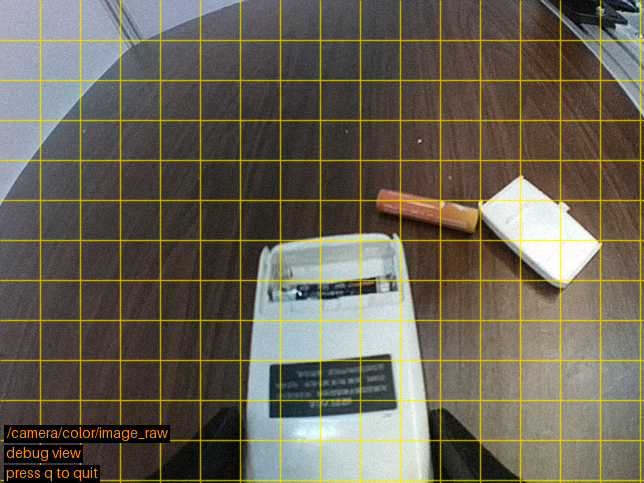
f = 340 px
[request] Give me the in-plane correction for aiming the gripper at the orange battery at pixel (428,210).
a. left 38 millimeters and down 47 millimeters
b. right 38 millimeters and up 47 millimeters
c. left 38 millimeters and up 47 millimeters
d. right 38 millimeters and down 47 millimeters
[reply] b
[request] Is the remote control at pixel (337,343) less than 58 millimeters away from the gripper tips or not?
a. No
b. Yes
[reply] b
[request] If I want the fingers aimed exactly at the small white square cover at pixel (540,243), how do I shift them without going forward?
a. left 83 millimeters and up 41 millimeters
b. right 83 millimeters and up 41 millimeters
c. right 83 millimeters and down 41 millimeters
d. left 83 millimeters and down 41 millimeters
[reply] b
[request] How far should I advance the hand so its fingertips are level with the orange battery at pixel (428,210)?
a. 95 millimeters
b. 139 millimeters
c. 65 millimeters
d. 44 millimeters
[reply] c
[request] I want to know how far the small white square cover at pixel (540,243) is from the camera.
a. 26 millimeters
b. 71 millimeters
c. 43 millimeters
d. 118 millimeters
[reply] d
